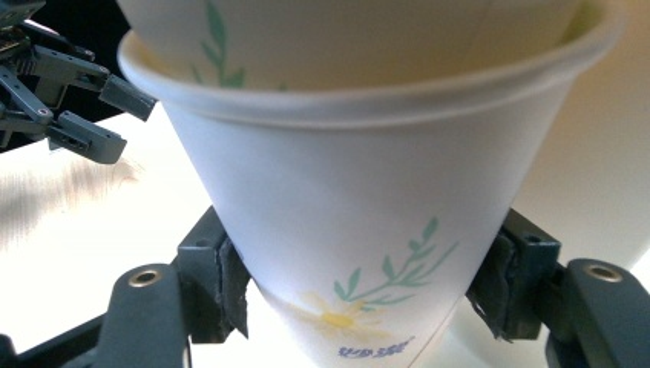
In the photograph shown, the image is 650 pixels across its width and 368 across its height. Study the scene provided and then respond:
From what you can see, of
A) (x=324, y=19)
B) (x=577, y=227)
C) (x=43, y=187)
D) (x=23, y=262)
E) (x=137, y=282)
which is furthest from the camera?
(x=43, y=187)

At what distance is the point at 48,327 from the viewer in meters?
0.188

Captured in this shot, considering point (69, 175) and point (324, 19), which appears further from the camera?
point (69, 175)

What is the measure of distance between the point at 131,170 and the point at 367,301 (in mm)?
307

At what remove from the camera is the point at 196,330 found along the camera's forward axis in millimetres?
72

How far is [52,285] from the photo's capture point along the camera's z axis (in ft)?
0.690

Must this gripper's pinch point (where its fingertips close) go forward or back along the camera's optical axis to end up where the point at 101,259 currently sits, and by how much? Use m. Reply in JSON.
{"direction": "forward", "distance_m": 0.112}

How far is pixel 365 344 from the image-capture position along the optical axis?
73 mm

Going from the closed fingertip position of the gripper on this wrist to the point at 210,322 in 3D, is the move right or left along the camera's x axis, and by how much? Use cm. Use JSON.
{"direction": "left", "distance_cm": 3.3}

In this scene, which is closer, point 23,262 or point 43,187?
point 23,262

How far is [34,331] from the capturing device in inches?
7.34

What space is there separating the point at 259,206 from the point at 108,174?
0.316 metres

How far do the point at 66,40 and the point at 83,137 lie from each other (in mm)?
108

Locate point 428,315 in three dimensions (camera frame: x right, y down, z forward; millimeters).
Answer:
(22, 28, 72)

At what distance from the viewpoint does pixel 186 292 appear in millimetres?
69

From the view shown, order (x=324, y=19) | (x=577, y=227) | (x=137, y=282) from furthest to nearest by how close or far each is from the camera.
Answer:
(x=577, y=227)
(x=137, y=282)
(x=324, y=19)

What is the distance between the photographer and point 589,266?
64mm

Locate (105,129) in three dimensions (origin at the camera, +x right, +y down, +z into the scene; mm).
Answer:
(-152, -38, 230)

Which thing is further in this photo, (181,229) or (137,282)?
(181,229)

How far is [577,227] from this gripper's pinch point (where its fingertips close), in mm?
175

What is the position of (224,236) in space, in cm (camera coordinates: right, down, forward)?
(-2.2, 1.2, 7.4)

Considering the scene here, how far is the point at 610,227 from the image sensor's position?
198 mm

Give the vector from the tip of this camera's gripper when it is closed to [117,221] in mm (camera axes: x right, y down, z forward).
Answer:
(-167, 22, 141)

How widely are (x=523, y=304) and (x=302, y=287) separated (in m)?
0.049

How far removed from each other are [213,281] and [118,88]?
0.280m

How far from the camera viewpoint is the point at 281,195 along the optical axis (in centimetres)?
4.8
